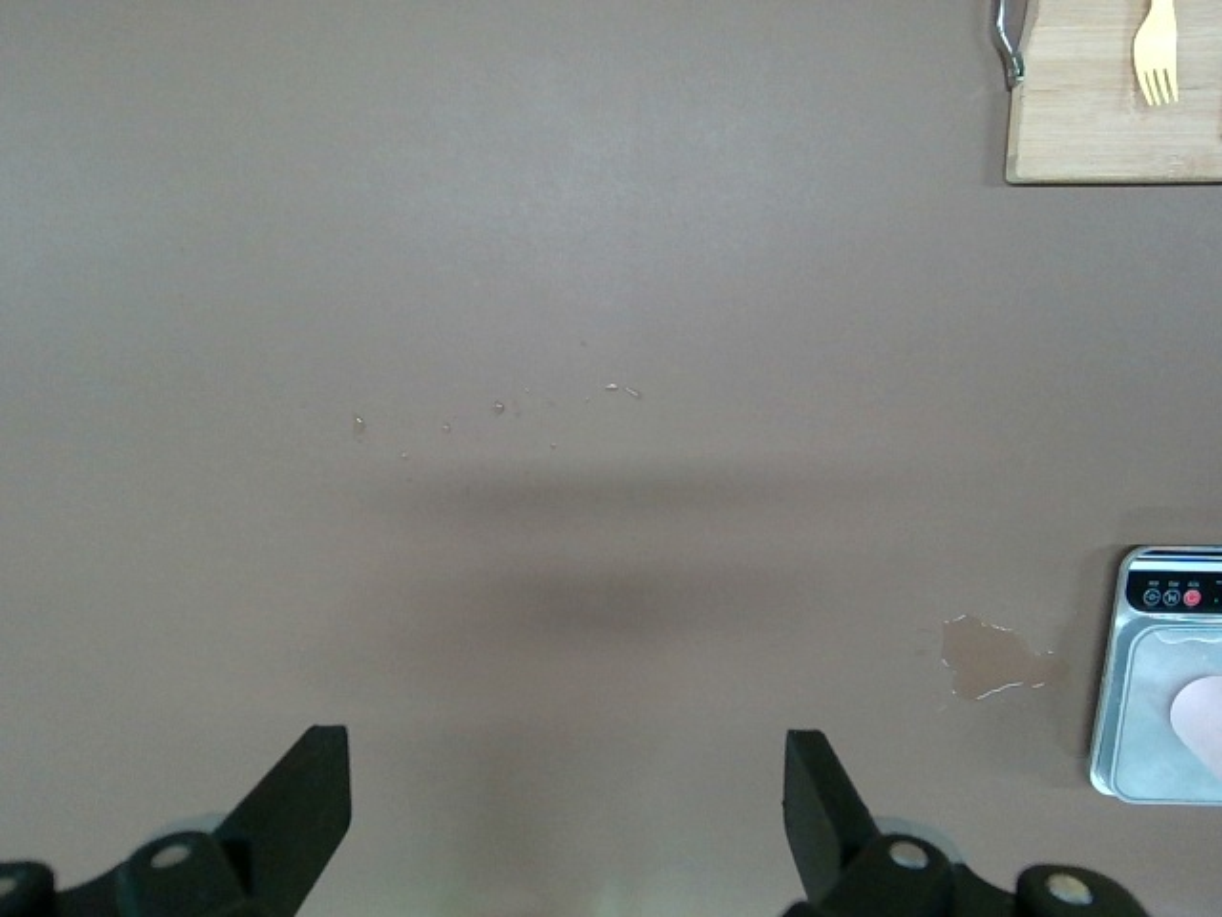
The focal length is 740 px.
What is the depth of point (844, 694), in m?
0.582
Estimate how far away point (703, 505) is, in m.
0.551
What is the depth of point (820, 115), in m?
0.492
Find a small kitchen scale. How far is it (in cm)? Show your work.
Pixel: (1156, 749)
Edges: (1156, 547), (1156, 803)
Size in pixels = 803 − 547 = 256 px
Physical size ≈ 19.9 cm
Depth = focal length × physical size ÷ size in pixels = 740 × 19.9 ÷ 256 = 57.5 cm
